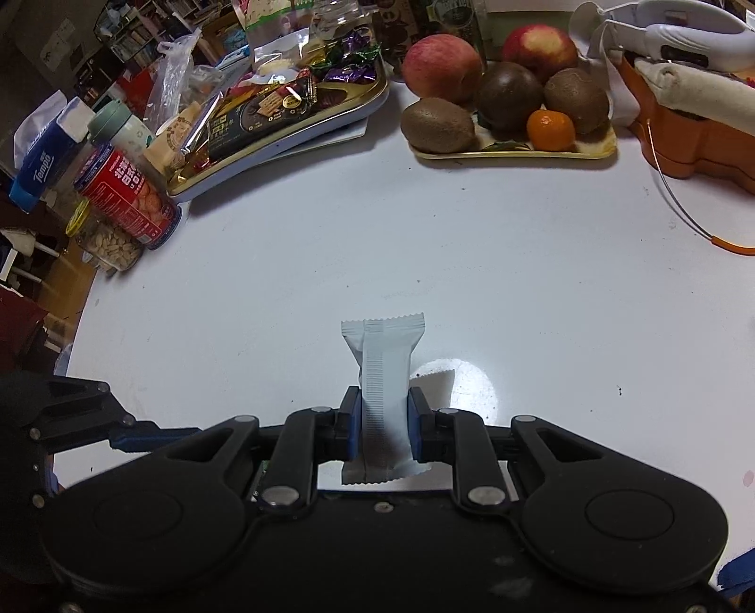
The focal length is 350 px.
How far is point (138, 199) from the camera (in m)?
0.351
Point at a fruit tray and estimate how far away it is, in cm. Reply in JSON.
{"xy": [515, 151], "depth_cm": 25.6}
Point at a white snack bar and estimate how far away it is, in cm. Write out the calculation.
Location: (383, 377)
Endpoints: (382, 318), (384, 482)
Apparent span = √((384 - 382)² + (482 - 318)²) = 164 px
Physical span ≈ 7.1 cm
Distance from the camera = focal length · physical span / apparent span = 350 · 7.1 / 164 = 15.2 cm
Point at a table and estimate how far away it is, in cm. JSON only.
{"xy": [472, 264], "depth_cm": 24.3}
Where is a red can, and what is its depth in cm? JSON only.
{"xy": [130, 198], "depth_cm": 34.0}
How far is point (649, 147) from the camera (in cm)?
21.7
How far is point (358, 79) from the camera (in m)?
0.309
